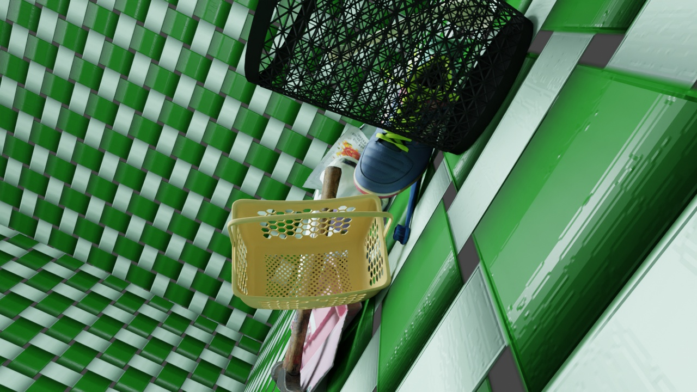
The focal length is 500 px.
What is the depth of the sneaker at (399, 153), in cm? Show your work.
Edge pixels: (445, 55), (362, 193)
Actual span parallel to the image plane ≈ 21.9 cm
Span in pixels = sqrt((445 - 362)^2 + (193 - 55)^2) = 161 px
Distance from the camera = focal length * actual span / span in pixels = 500 * 21.9 / 161 = 68.0 cm
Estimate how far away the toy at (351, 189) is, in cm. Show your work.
Edge pixels: (344, 155), (382, 210)
Actual span parallel to the image plane ≈ 12.7 cm
Span in pixels = sqrt((382 - 344)^2 + (210 - 155)^2) = 67 px
Distance from the camera = focal length * actual span / span in pixels = 500 * 12.7 / 67 = 94.8 cm
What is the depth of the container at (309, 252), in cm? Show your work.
Edge pixels: (232, 252), (387, 252)
Actual span parallel to the image plane ≈ 18.8 cm
Span in pixels = 387 - 232 = 155 px
Distance from the camera = focal length * actual span / span in pixels = 500 * 18.8 / 155 = 60.6 cm
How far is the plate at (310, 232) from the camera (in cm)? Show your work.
Edge pixels: (315, 190), (311, 278)
Actual span parallel to the image plane ≈ 21.6 cm
Span in pixels = sqrt((315 - 311)^2 + (278 - 190)^2) = 88 px
Distance from the camera = focal length * actual span / span in pixels = 500 * 21.6 / 88 = 122.7 cm
